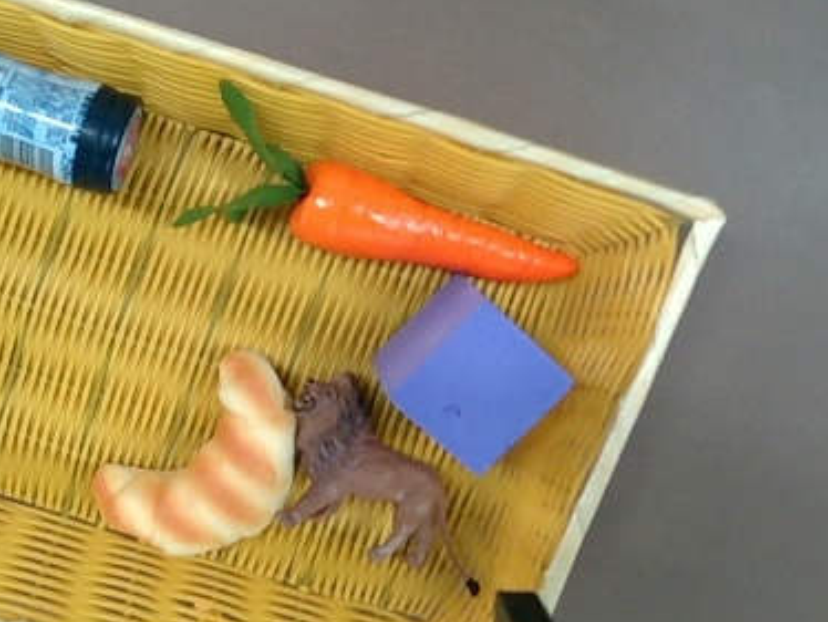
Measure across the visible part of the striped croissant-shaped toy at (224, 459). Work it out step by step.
Real size ≈ 10.3 cm
Edges: (138, 537), (289, 402)
Size in the image = √((289 - 138)² + (537 - 402)²) = 203 px
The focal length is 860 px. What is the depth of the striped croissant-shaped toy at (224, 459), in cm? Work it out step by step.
Distance from the camera = focal length · real size / size in the image = 860 · 10.3 / 203 = 43.6 cm
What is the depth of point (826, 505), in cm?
45.6
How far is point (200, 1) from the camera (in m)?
0.411
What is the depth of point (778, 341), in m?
0.440
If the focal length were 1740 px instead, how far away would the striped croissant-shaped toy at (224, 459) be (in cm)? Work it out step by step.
Distance from the camera = focal length · real size / size in the image = 1740 · 10.3 / 203 = 88.3 cm
